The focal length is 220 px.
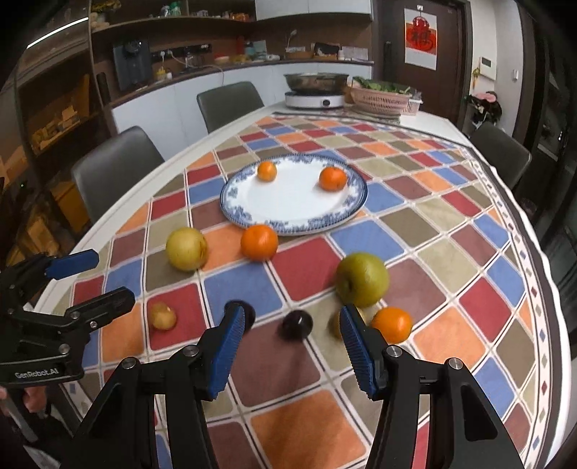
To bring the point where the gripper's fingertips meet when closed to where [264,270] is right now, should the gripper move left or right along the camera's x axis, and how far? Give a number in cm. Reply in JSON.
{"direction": "left", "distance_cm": 3.0}

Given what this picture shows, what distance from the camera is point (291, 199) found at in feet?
1.02

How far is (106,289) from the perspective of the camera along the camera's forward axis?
0.728ft

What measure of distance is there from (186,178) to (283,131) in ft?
0.98

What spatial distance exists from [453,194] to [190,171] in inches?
20.69

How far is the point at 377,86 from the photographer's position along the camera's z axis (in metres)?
0.68

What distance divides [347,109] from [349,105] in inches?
3.10

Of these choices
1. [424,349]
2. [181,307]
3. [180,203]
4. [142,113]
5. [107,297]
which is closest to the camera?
[107,297]

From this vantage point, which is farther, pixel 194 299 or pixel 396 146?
pixel 396 146

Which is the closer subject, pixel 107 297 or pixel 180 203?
pixel 107 297

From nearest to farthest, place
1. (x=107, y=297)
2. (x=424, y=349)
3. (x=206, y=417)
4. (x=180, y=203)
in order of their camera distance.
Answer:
(x=107, y=297), (x=206, y=417), (x=424, y=349), (x=180, y=203)

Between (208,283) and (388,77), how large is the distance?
2.44 meters

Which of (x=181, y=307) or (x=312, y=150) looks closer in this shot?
(x=181, y=307)

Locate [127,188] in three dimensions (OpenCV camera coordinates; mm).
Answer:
(-632, -231, 660)

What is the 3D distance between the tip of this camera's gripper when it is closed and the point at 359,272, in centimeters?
7.0

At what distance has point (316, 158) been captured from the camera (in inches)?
15.04

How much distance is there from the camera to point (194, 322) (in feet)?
0.63

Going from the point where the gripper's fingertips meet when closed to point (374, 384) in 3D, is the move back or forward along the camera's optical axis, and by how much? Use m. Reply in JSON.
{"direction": "back", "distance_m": 0.063}

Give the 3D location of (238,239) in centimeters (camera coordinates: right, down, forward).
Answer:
(-6.5, -1.1, 26.7)

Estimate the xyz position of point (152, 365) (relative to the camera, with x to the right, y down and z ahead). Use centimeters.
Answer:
(-5.6, 4.7, 6.7)

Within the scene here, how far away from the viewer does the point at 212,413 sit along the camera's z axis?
0.442ft

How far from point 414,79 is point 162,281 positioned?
2530 mm

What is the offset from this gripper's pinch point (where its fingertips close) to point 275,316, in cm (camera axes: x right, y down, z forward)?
(-1.6, 2.5, 6.7)

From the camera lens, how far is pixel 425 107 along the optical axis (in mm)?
1632

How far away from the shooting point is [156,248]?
0.27m

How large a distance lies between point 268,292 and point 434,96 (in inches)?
98.80

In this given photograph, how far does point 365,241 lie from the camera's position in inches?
9.88
